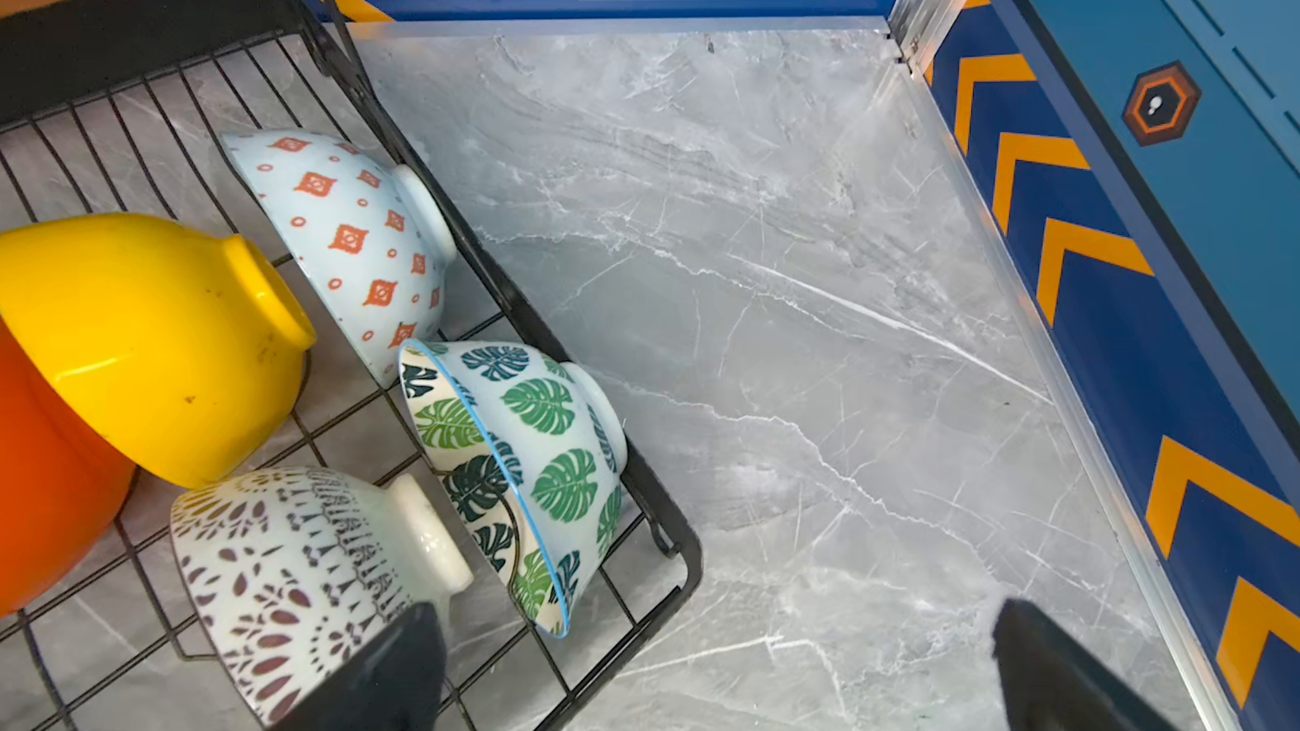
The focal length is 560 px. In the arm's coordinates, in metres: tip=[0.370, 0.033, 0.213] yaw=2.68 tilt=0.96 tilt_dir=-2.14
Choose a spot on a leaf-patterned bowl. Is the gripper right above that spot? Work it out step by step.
Leaf-patterned bowl: at (515, 418)
Spot straight below the gripper: (660, 631)
Gap right in the picture ≈ -0.059 m
Gap up in the picture ≈ 0.059 m
Picture right, in the arm's axes = (cos(yaw), sin(yaw)) = (cos(2.68), sin(2.68)) = (-0.895, 0.445)
Picture up, in the arm's axes = (-sin(yaw), cos(yaw)) = (-0.445, -0.895)
Move = gap right × picture right + gap up × picture up = -0.059 × (-0.895, 0.445) + 0.059 × (-0.445, -0.895) = (0.027, -0.079) m
New position = tip + move = (0.370, 0.033) + (0.027, -0.079) = (0.397, -0.046) m
Distance to move = √(0.027² + (-0.079)²) = 0.083 m
Lined up (within 0.02 m)? 0.083 ≥ 0.02, so no
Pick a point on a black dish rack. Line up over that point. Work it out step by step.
Black dish rack: at (96, 68)
Spot straight below the gripper: (660, 631)
Gap right in the picture ≈ -0.331 m
Gap up in the picture ≈ 0.252 m
Picture right, in the arm's axes = (cos(yaw), sin(yaw)) = (cos(2.68), sin(2.68)) = (-0.895, 0.445)
Picture up, in the arm's axes = (-sin(yaw), cos(yaw)) = (-0.445, -0.895)
Move = gap right × picture right + gap up × picture up = -0.331 × (-0.895, 0.445) + 0.252 × (-0.445, -0.895) = (0.184, -0.373) m
New position = tip + move = (0.370, 0.033) + (0.184, -0.373) = (0.554, -0.340) m
Distance to move = √(0.184² + (-0.373)²) = 0.416 m
Lined up already (within 0.02 m)? 0.416 ≥ 0.02, so no
